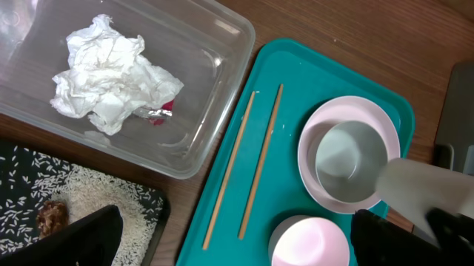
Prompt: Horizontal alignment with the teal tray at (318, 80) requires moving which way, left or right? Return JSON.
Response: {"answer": "right"}

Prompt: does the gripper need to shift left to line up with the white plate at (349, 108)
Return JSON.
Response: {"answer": false}

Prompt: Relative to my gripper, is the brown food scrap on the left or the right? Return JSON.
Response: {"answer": "left"}

